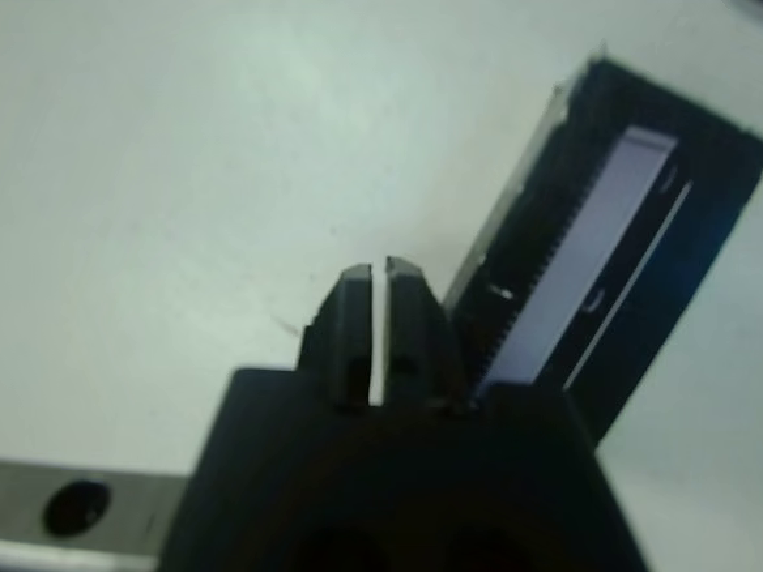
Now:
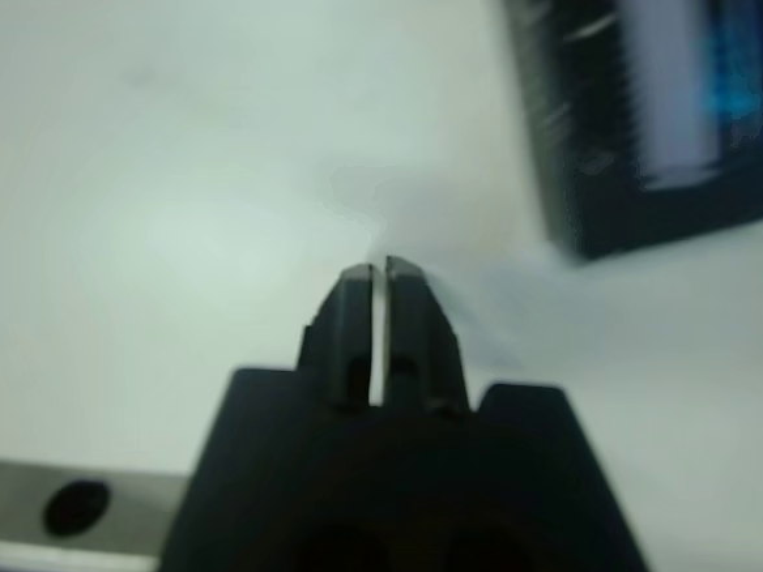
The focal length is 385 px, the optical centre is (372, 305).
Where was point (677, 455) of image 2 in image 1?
out of view
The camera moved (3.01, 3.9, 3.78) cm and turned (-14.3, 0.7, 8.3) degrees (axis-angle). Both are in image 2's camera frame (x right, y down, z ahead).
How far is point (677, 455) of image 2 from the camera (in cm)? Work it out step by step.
Match in image 1: out of view, so can't triangulate
Estimated depth ≈ 13.7 cm
